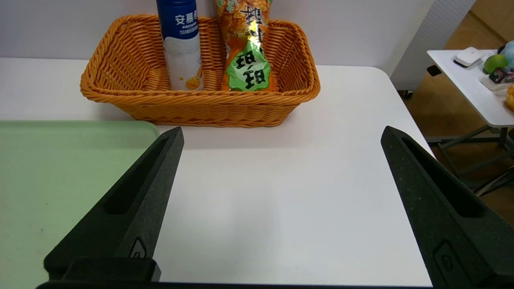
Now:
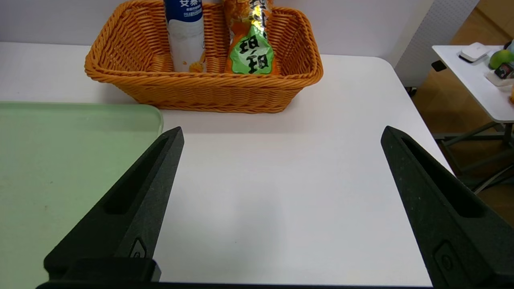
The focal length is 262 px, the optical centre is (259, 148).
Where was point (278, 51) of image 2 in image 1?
[274, 63]
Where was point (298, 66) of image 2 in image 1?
[294, 79]
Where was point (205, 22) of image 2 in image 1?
[201, 36]
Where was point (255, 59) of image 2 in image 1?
[252, 74]
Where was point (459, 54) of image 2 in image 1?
[454, 59]
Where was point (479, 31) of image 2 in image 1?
[473, 33]
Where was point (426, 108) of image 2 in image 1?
[422, 111]
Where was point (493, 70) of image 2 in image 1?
[487, 75]
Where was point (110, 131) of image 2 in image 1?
[107, 148]
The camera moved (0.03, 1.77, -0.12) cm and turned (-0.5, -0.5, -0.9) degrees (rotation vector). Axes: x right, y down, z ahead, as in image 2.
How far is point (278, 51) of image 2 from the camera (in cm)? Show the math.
Match in image 1: (274, 63)
Lens distortion: small
Corrected for the turn = (274, 63) rotated by (0.5, 0.5, 0.9) degrees = (278, 61)
Disparity in y = 61 − 51 = 10 px
Pixels from centre = 61 − 148 = -87 px
Depth = (focal length × move down − pixels from centre × move ahead) / disparity = (262 × 1.77 − (-87) × (-0.12)) / 10 = (463.74 − 10.44) / 10 = 453.3 / 10 = 45.3 cm
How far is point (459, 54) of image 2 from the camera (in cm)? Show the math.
Match in image 1: (454, 59)
Lens distortion: small
Corrected for the turn = (454, 59) rotated by (0.5, 0.5, 0.9) degrees = (460, 59)
Disparity in y = 59 − 54 = 5 px, too small to triangulate
Estimated depth ≈ 100.3 cm
